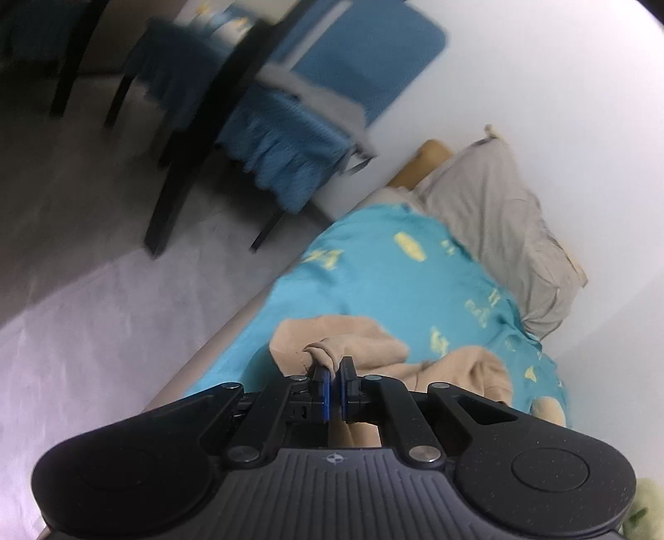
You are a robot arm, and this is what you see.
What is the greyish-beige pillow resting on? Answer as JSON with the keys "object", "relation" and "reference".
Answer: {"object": "greyish-beige pillow", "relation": "on", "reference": "bed"}
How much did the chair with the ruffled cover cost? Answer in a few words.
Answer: Can't tell from the photo.
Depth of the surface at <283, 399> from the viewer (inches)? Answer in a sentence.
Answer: Relative to the camera, the surface at <283, 399> sits at a depth of 4 in.
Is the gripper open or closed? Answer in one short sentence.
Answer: The gripper is closed.
